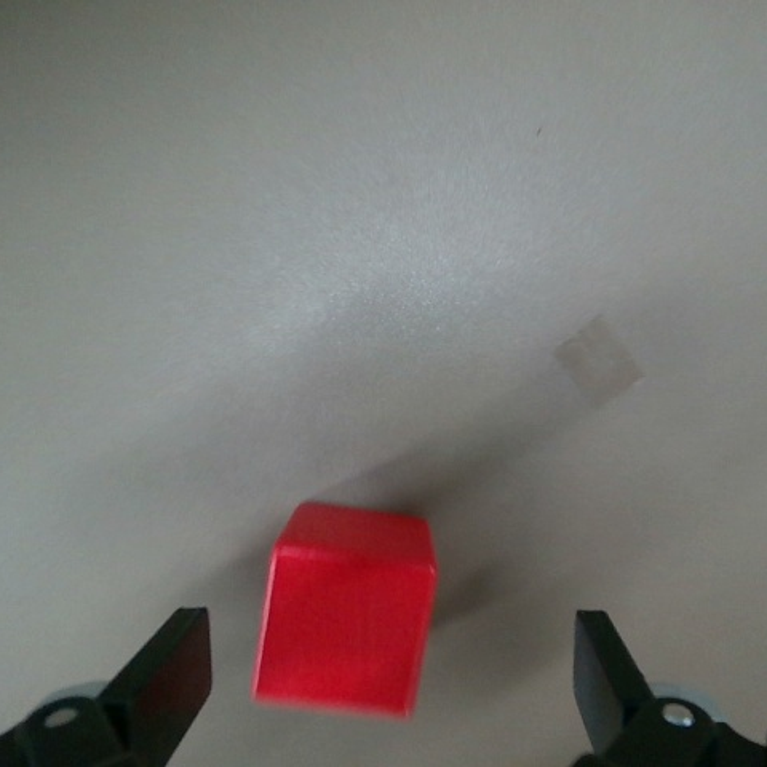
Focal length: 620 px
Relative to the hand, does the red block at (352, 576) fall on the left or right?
Left

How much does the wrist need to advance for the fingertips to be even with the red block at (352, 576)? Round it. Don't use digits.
Two centimetres

